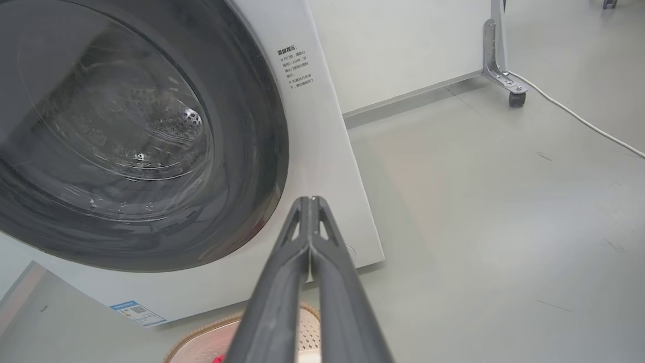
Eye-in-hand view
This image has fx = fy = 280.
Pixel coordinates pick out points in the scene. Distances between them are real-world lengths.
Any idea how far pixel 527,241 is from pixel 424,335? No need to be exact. about 29 cm
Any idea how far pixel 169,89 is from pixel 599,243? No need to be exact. about 78 cm
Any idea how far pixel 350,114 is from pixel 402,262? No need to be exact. about 64 cm
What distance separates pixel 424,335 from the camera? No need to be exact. about 47 cm
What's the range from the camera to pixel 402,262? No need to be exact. about 60 cm
